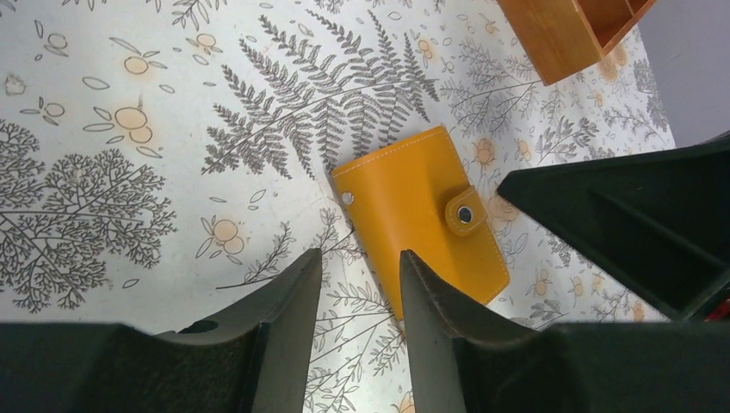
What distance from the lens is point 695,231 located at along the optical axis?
5.16 inches

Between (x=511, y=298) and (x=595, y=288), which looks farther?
(x=595, y=288)

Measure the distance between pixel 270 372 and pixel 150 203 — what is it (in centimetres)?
11.2

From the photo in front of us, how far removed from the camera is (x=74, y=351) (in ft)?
0.105

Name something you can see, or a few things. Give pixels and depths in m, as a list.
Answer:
- desk (172, 103): 0.161 m
- closed card holder (405, 206): 0.193 m

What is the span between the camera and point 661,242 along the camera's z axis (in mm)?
136

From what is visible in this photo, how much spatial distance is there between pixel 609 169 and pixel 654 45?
443 millimetres

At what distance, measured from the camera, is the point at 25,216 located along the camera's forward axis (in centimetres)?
13.0

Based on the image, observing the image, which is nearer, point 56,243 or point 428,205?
point 56,243

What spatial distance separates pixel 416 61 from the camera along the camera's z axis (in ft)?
0.793

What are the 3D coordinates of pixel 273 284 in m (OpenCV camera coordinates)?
(-0.027, 0.021, 0.105)

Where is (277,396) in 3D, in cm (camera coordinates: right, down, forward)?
(-1.9, 3.9, 7.7)

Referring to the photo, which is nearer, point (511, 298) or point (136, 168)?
point (136, 168)

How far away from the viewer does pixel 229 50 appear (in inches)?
7.03

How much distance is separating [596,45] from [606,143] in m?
0.117

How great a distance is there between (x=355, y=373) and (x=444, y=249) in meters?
0.080

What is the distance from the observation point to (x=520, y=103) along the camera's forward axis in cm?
29.3

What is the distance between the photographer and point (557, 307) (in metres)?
0.274
